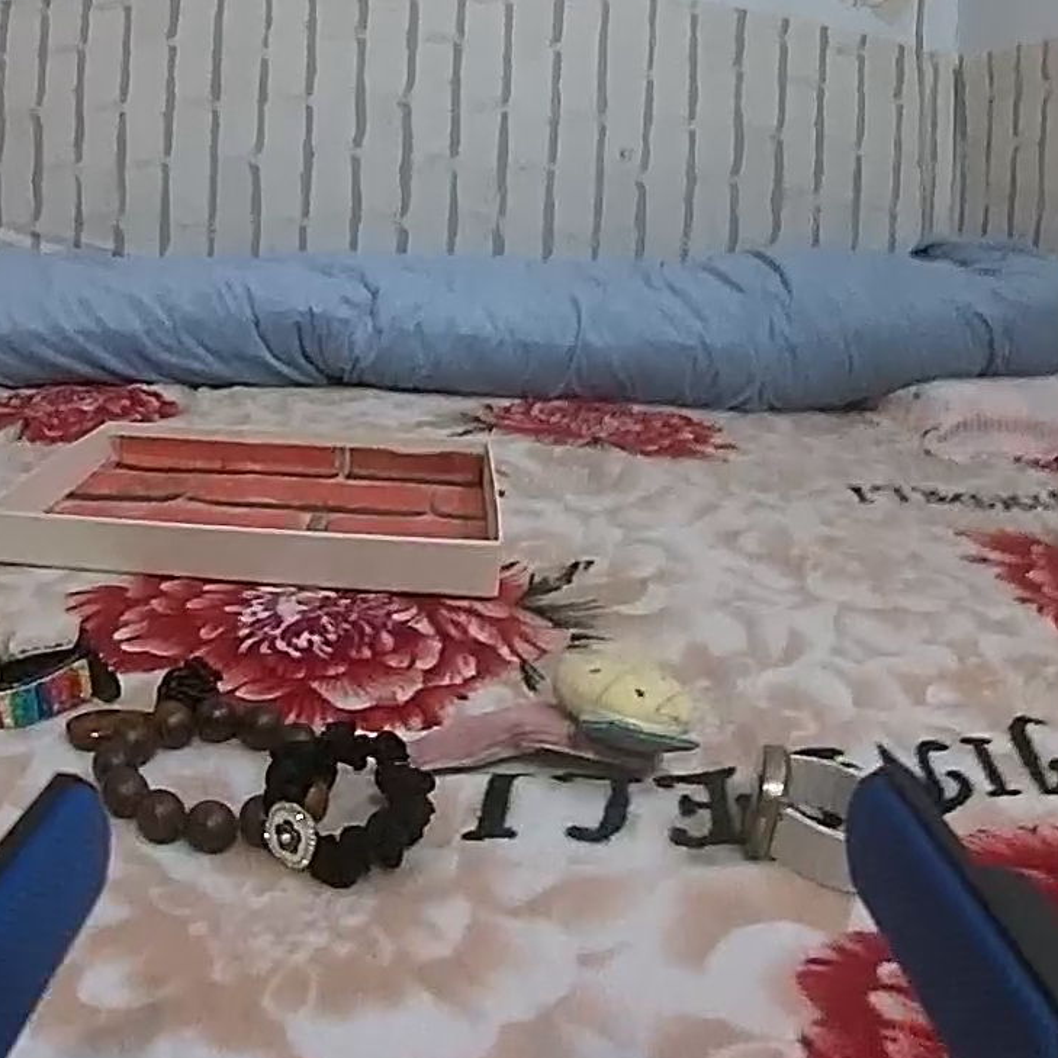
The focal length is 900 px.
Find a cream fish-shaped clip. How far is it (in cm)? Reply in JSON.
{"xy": [618, 695], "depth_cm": 35.0}
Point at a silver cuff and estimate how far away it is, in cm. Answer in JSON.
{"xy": [797, 793], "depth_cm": 30.8}
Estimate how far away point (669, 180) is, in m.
1.417
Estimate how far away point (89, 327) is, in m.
1.006
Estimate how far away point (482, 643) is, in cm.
47.0
